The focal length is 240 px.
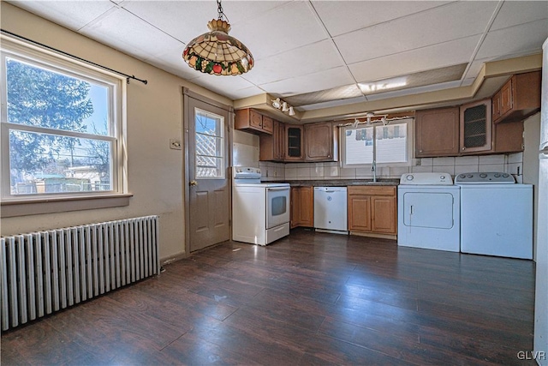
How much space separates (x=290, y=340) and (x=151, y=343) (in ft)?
2.72

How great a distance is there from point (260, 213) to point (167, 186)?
52.9 inches

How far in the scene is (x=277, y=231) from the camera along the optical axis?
374 cm

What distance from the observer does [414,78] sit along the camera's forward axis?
3021mm

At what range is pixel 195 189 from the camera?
124 inches

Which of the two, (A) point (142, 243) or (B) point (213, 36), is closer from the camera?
(B) point (213, 36)

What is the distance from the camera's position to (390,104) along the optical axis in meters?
3.77

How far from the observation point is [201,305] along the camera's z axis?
6.02ft

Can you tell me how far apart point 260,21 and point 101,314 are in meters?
2.52

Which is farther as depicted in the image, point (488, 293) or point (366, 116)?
point (366, 116)

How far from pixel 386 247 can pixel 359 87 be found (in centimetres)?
226

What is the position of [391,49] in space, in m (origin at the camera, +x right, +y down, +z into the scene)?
(1.13, -1.29, 2.30)

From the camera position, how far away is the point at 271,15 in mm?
1829

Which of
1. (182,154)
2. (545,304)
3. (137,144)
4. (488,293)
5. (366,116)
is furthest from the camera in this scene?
(366,116)

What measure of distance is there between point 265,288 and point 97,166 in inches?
75.4

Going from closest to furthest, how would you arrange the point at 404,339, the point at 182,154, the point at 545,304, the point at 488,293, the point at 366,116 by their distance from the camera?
the point at 545,304
the point at 404,339
the point at 488,293
the point at 182,154
the point at 366,116

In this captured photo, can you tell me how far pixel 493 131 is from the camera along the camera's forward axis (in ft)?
10.5

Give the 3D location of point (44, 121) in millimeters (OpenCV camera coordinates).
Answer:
(-1802, -485, 1880)

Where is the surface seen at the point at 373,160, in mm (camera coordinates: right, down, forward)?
(1857, -415, 4449)

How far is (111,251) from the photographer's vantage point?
209 cm

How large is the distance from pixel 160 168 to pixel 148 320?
5.22 ft

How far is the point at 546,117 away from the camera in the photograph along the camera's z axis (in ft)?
3.94
